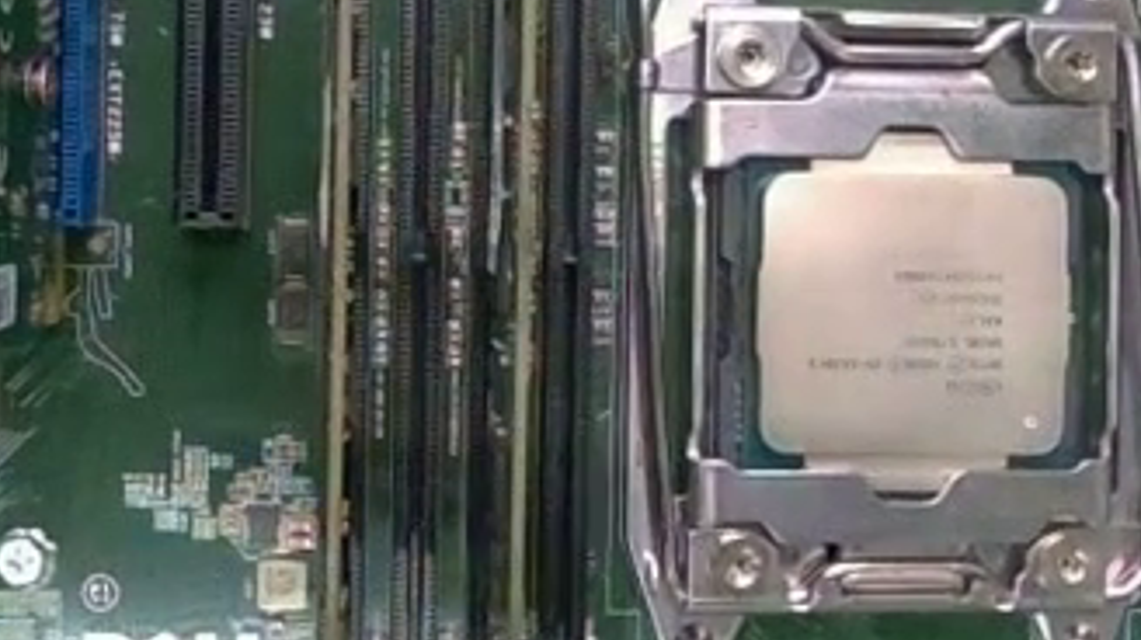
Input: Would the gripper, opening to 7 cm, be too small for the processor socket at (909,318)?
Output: nope
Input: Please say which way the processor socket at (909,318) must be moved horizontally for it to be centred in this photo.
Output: left
